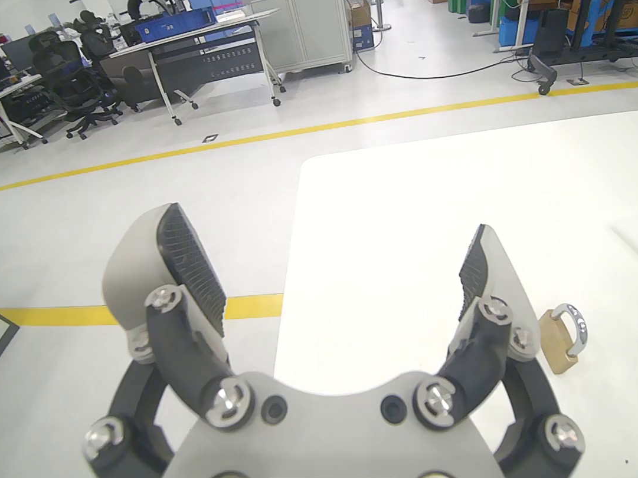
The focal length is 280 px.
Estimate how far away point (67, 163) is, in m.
2.756
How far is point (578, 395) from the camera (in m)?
0.218
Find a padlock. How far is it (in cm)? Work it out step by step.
Pixel: (559, 343)
Opposite edges: (552, 309), (575, 363)
Size in the image = √((575 − 552)² + (363 − 309)²) = 59 px
Actual size ≈ 4.3 cm
Depth = focal length × actual size / size in the image = 280 × 4.3 / 59 = 20.4 cm
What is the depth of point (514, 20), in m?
2.619
